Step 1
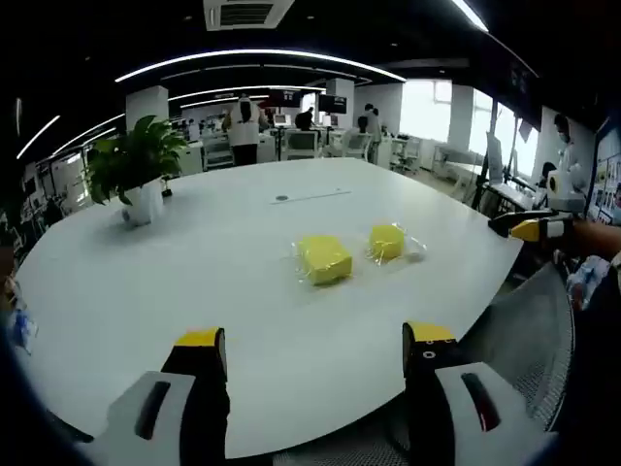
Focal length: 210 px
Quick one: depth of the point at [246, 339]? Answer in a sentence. It's about 24 centimeters away.
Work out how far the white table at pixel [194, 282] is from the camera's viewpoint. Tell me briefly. Somewhere near 32 centimeters.
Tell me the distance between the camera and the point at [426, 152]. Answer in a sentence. The camera is 425 centimeters from the point at [426, 152].
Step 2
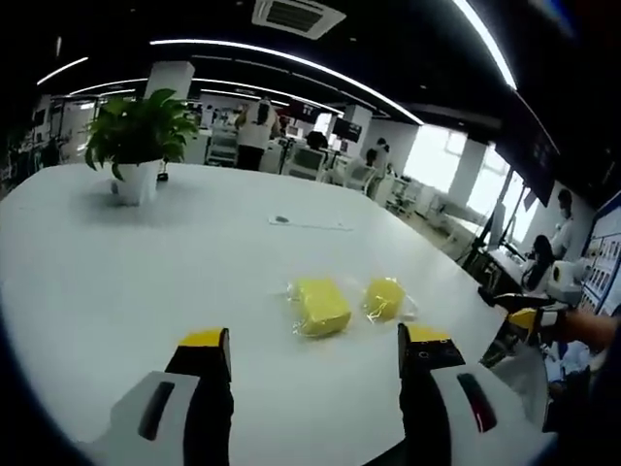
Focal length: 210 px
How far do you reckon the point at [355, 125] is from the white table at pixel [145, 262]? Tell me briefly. Roughly 395 centimeters in a straight line.
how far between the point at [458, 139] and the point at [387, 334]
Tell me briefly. ~565 centimeters
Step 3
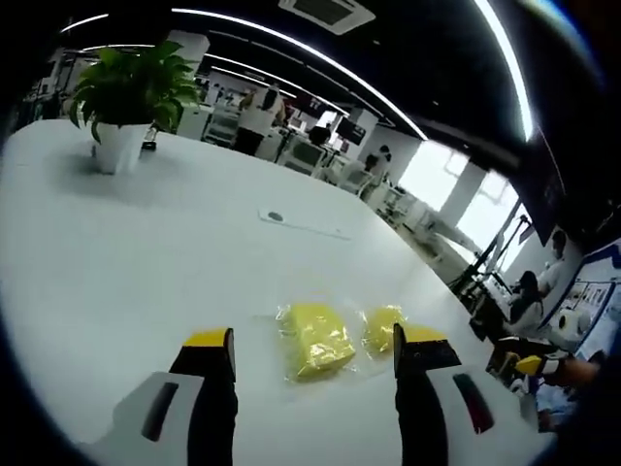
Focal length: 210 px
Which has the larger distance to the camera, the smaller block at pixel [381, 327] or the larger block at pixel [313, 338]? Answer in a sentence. The smaller block is deeper.
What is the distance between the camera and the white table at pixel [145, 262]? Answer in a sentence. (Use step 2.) It's 29 centimeters away.
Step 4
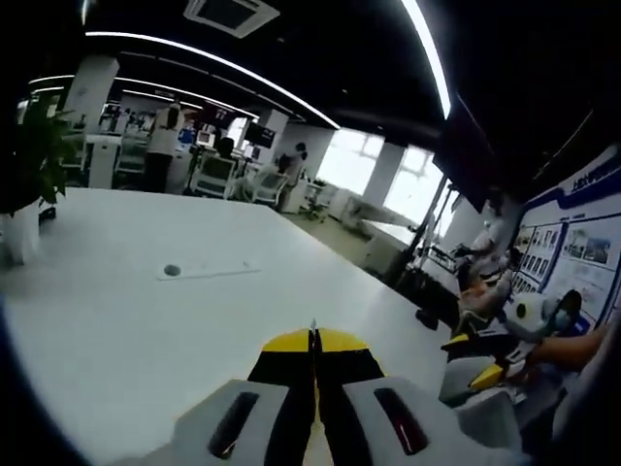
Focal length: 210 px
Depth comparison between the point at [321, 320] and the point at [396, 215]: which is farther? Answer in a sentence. The more distant is the point at [396, 215].
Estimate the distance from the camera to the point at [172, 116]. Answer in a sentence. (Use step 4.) I'd say 168 centimeters.
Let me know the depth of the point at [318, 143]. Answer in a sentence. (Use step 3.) I'd estimate 243 centimeters.
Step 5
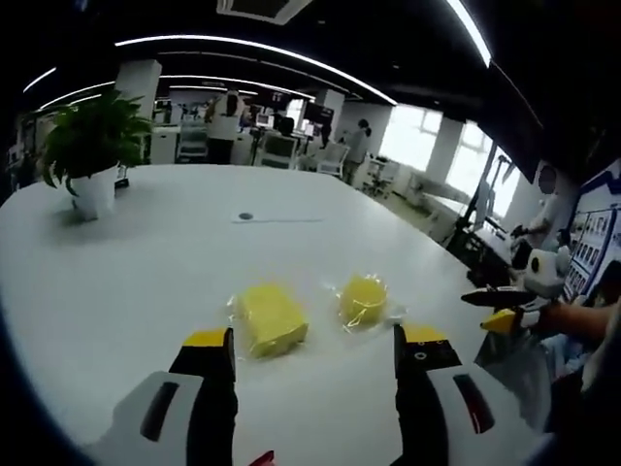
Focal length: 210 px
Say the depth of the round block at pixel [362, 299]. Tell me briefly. Approximately 32 centimeters.
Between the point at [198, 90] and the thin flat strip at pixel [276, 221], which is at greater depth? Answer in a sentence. The point at [198, 90] is more distant.
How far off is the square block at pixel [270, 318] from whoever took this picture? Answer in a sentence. The depth is 24 centimeters.
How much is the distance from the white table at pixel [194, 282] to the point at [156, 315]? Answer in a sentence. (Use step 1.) My estimate is 10 centimeters.
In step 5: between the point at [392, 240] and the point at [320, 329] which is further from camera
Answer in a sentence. The point at [392, 240], it's more distant.
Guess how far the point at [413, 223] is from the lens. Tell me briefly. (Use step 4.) Looks like 436 centimeters.
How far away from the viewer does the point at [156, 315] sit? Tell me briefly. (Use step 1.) Roughly 24 centimeters from the viewpoint.
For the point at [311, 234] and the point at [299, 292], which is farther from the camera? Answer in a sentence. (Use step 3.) The point at [311, 234] is the more distant one.
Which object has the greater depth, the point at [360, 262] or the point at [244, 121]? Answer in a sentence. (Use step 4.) The point at [244, 121] is further away.
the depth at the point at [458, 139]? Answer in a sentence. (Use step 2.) It's about 387 centimeters away.
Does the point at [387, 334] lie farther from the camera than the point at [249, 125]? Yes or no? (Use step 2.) No.
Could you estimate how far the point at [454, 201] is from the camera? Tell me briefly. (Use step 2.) Maybe 409 centimeters.
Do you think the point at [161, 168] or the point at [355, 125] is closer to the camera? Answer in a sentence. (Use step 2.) The point at [161, 168] sits closer.
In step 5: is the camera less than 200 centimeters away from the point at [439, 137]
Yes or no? No.
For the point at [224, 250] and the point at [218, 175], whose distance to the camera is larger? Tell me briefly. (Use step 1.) The point at [218, 175], by depth.
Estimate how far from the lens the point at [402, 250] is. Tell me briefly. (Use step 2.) Maybe 67 centimeters.
